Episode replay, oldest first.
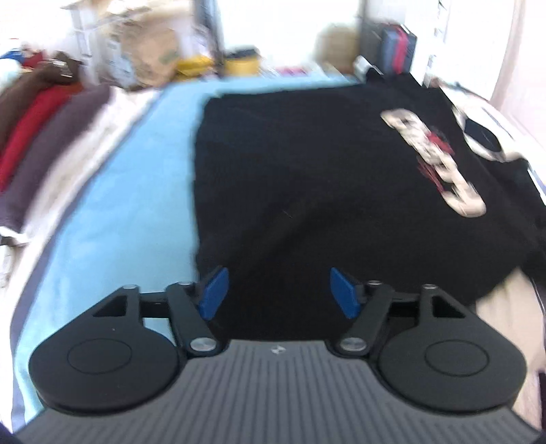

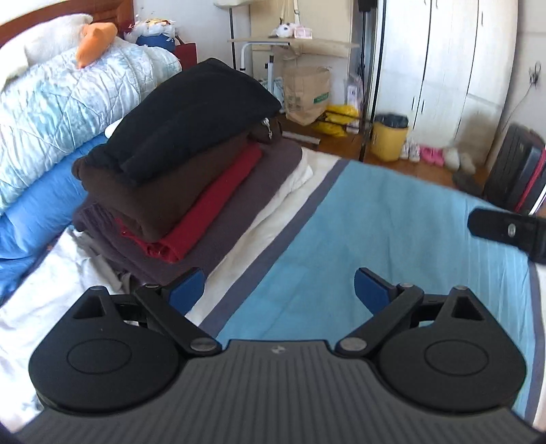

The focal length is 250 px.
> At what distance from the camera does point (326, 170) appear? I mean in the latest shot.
555 millimetres.
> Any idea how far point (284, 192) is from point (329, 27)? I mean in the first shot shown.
1813 millimetres.
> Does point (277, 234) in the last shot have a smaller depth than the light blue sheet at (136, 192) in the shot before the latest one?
No.
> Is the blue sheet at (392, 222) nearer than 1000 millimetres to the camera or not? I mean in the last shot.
Yes.
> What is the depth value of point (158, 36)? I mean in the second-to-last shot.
1127 millimetres.
